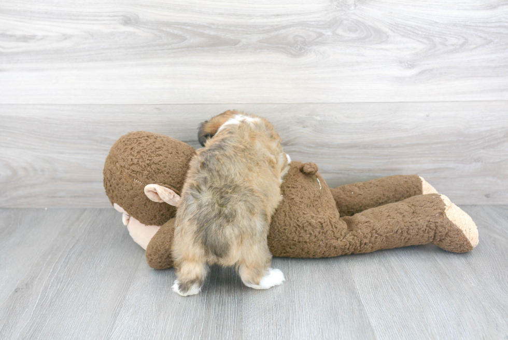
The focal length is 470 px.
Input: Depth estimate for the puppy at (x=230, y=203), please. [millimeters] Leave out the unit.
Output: 672
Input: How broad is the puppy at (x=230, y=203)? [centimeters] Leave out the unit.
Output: 13.8
